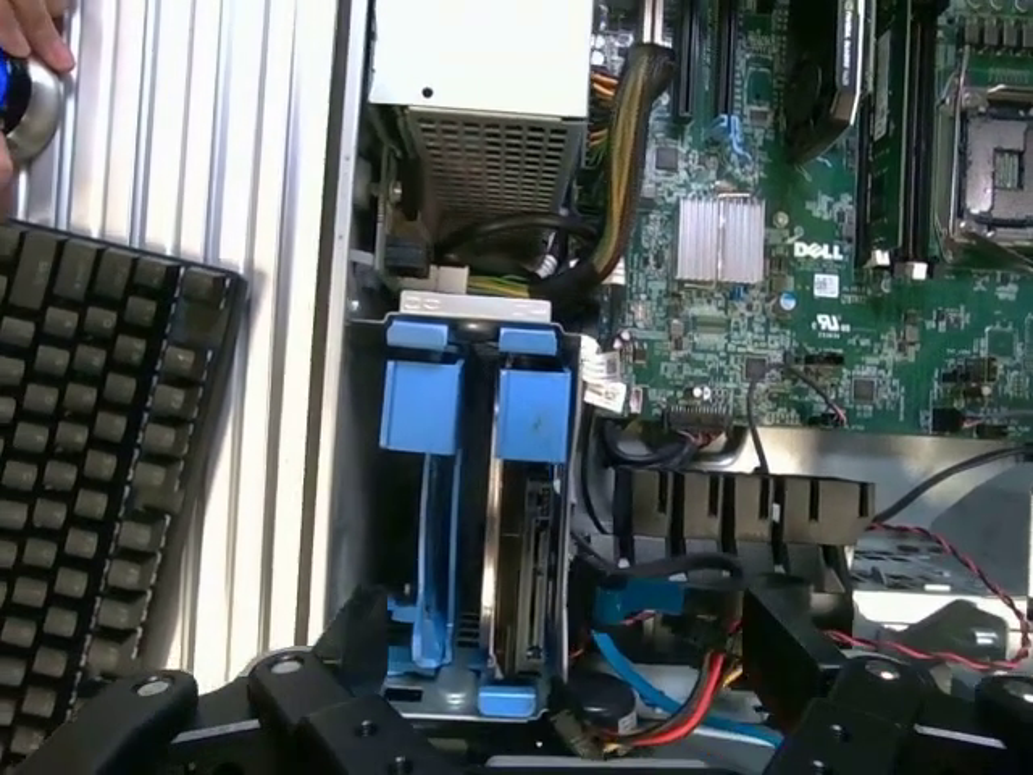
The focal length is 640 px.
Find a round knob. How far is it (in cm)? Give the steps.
Position in the image: (29, 87)
Endpoints: (31, 58), (31, 157)
Size in the image = 157 - 58 = 99 px
Physical size ≈ 5.0 cm
Depth = focal length × physical size / size in the image = 640 × 5.0 / 99 = 32.3 cm
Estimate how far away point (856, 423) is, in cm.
33.1
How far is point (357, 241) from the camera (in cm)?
19.7
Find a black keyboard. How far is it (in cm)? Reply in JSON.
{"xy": [117, 335], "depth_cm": 31.0}
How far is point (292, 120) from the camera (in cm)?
35.1
